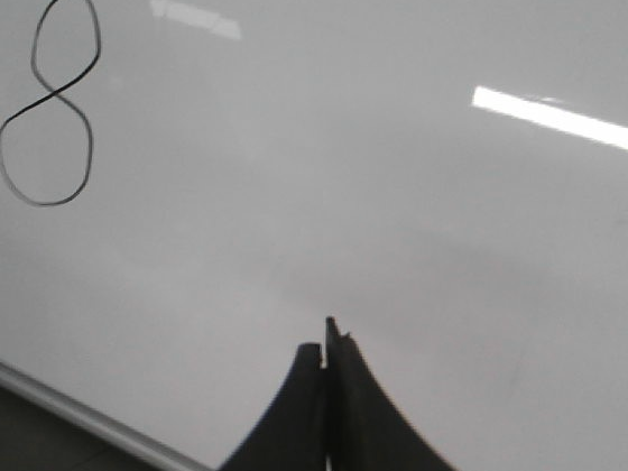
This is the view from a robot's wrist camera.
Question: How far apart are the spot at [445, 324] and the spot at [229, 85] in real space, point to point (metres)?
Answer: 0.195

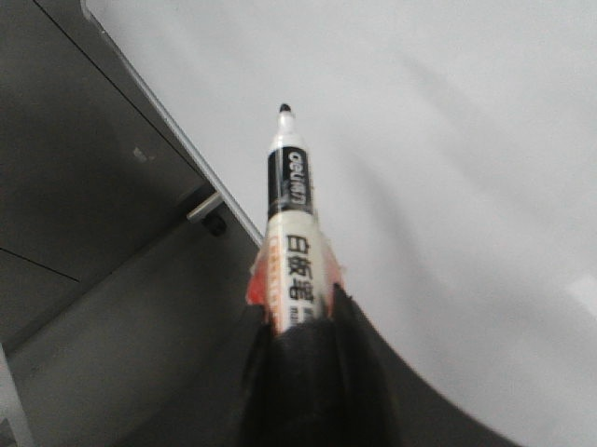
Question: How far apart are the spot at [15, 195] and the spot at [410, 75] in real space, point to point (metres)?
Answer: 0.922

